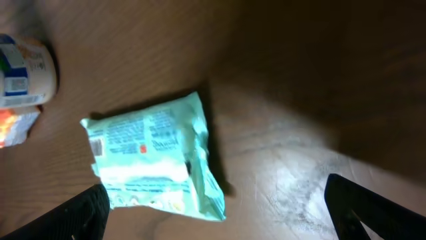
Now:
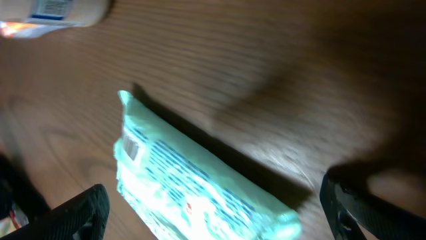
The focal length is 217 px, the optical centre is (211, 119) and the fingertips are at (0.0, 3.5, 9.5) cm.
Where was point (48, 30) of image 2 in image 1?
[27, 125]
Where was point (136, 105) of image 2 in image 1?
[93, 122]
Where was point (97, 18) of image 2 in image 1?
[52, 87]
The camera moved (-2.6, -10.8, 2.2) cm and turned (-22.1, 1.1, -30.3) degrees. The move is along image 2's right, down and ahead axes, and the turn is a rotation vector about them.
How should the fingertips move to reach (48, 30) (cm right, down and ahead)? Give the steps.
In image 1: (27, 125)
Lens distortion: small
Corrected for the turn = (27, 125) rotated by (22.1, -1.1, 30.3) degrees = (39, -76)
Shift in y = -76 − 30 = -106 px
Pixels from centre = -76 − 119 = -195 px
Depth = (focal length × move down − pixels from centre × move ahead) ÷ shift = (217 × (-10.8) − (-195) × 2.2) ÷ (-106) = (-2343.6 − (-429)) ÷ (-106) = -1914.6 ÷ (-106) = 18.1 cm
Right of the camera ≈ -13.8 cm
Down from the camera ≈ -7.5 cm
From the fingertips = (right, down, depth) − fingertips = (-13.8, -7.5, 18.1) − (0.0, 3.5, 9.5) = (-13.8, -11.0, 8.6) cm
Between the fingers? no
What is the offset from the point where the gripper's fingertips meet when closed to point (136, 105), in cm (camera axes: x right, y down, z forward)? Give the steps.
In image 1: (93, 122)
Lens distortion: small
Corrected for the turn = (93, 122) rotated by (22.1, -1.1, 30.3) degrees = (112, -35)
Shift in y = -35 − 105 = -140 px
Pixels from centre = -35 − 119 = -154 px
Depth = (focal length × move down − pixels from centre × move ahead) ÷ shift = (217 × (-10.8) − (-154) × 2.2) ÷ (-140) = (-2343.6 − (-338.8)) ÷ (-140) = -2004.8 ÷ (-140) = 14.3 cm
Right of the camera = (x − centre x) × depth ÷ focal length = (136 − 211) × 14.3 ÷ 217 = -4.9 cm
Down from the camera = (y − centre y) × depth ÷ focal length = (105 − 119) × 14.3 ÷ 217 = -0.9 cm
From the fingertips = (right, down, depth) − fingertips = (-4.9, -0.9, 14.3) − (0.0, 3.5, 9.5) = (-4.9, -4.4, 4.8) cm
Between the fingers? no
